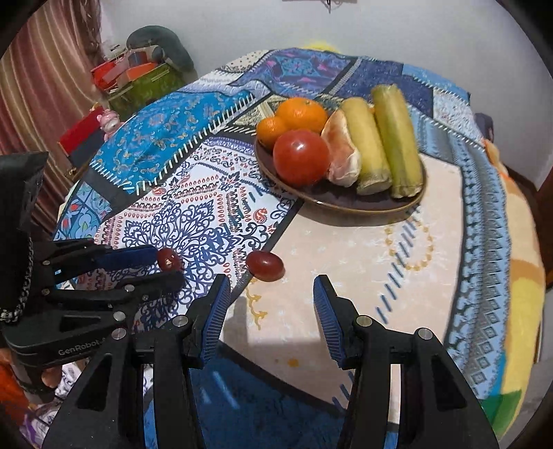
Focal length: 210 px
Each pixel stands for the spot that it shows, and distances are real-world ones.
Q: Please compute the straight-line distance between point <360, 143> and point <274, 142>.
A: Estimated: 8.3 cm.
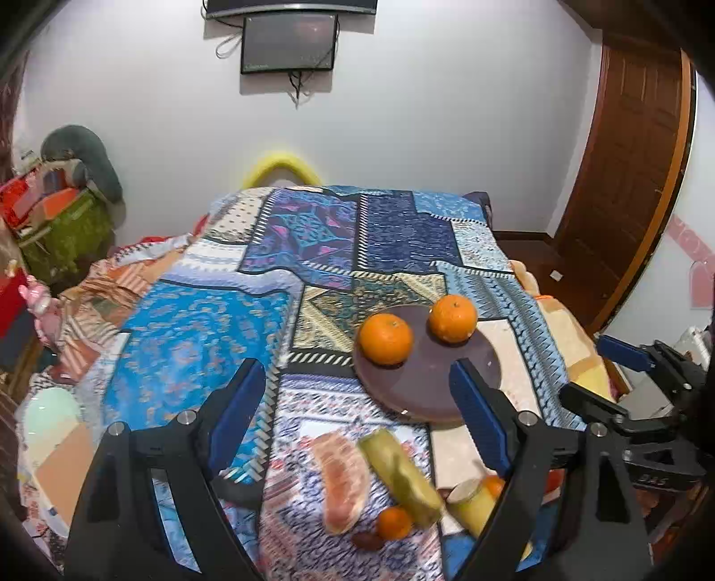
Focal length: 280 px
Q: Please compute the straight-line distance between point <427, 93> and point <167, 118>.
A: Estimated: 125.8 cm.
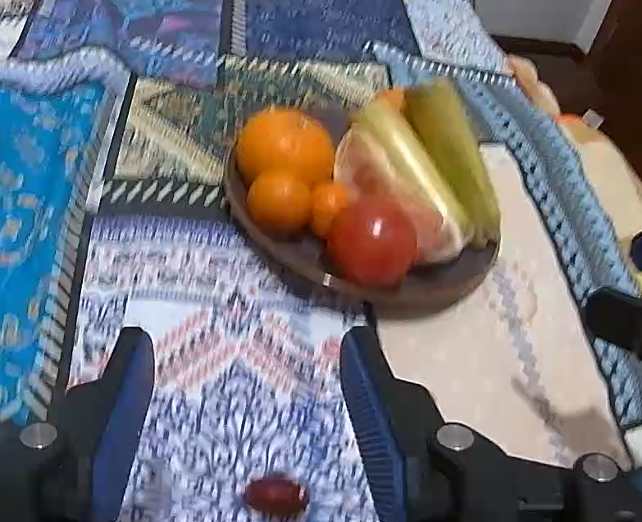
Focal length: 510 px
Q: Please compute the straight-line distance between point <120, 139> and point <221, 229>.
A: Estimated: 11.0 cm.
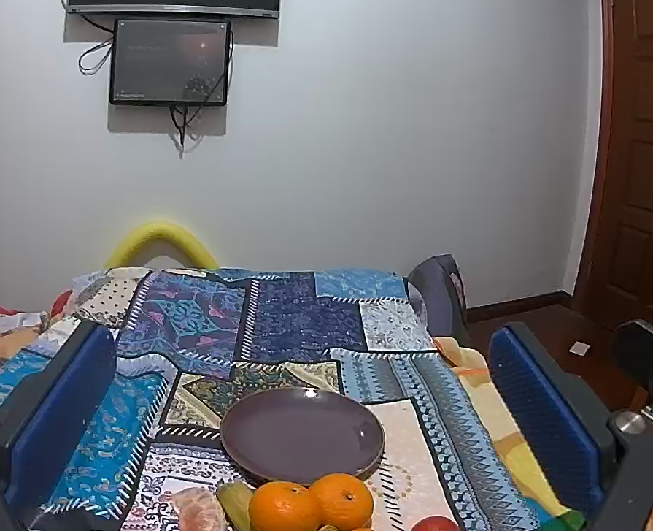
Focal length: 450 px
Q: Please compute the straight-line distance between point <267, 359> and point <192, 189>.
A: Estimated: 98.0 cm.
